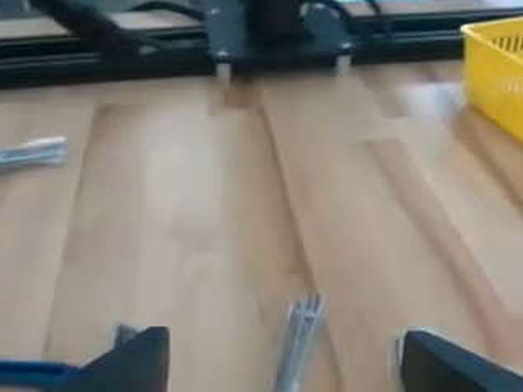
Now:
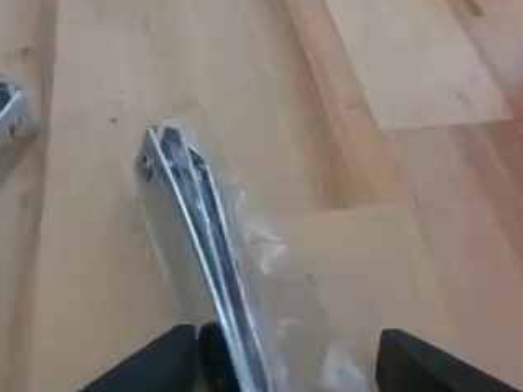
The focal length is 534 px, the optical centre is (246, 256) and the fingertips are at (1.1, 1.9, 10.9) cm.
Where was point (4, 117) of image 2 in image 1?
[318, 316]
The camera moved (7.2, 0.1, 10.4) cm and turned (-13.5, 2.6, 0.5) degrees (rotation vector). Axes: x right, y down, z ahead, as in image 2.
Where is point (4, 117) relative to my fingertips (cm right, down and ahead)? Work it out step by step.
Same point in image 1: (318, 316)
Lens distortion: small
Without the rotation = (318, 316) rotated by (13.5, -2.6, -0.5) degrees = (293, 189)
Shift in x = 293 - 4 = 289 px
Pixels from centre = 293 - 246 = 47 px
Depth = (focal length * move right - pixels from centre * move ahead) / shift = (534 * 7.2 - 47 * 10.4) / 289 = (3844.8 - 488.8) / 289 = 3356 / 289 = 11.6 cm
Right of the camera = (x - centre x) * depth / focal length = (4 - 246) * 11.6 / 534 = -5.3 cm
Down from the camera = (y - centre y) * depth / focal length = (117 - 256) * 11.6 / 534 = -3.0 cm
Offset = (right, down, depth) - fingertips = (-5.3, -3.0, 11.6) - (1.1, 1.9, 10.9) = (-6.4, -4.9, 0.7) cm
Would the fingertips close on that exact spot? no
